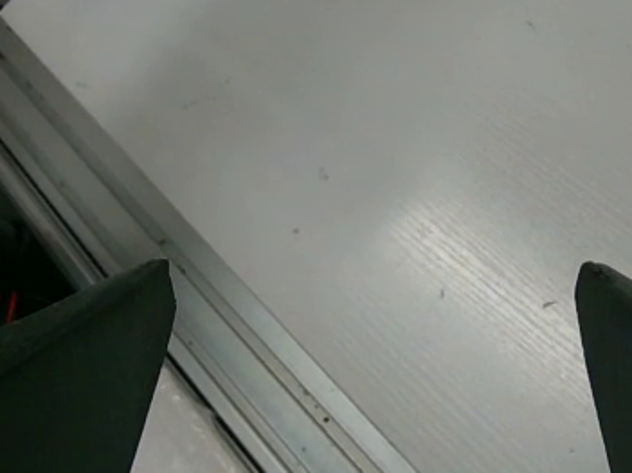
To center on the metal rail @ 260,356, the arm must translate left.
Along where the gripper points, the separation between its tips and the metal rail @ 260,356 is 10.9 cm.
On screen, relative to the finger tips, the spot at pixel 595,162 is higher.
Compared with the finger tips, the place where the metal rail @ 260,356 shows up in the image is lower.
